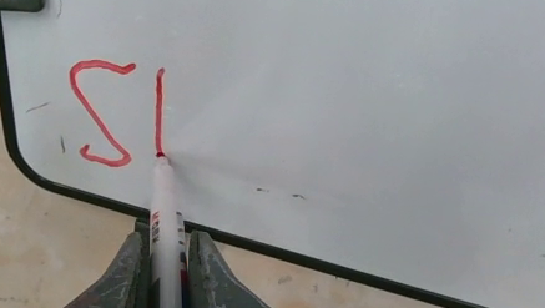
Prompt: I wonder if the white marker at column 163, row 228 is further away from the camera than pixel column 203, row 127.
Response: No.

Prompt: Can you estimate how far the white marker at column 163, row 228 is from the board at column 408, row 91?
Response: 0.083 meters.

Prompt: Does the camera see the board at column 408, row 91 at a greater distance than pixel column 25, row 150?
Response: No.

